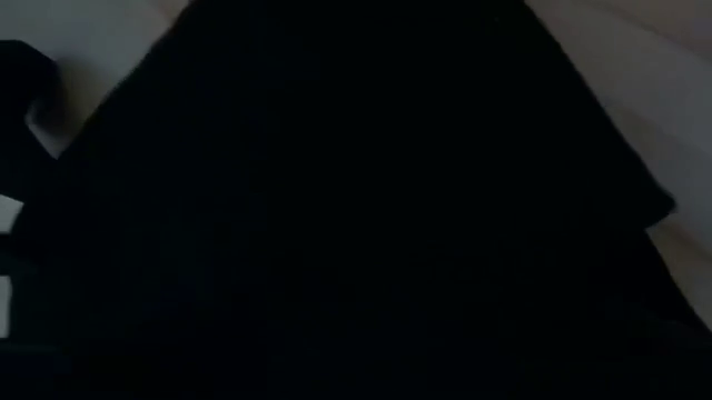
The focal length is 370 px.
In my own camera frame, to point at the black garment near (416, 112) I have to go up.
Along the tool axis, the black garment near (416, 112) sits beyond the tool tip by 31 millimeters.
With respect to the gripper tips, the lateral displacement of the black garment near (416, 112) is 9 millimeters to the right.
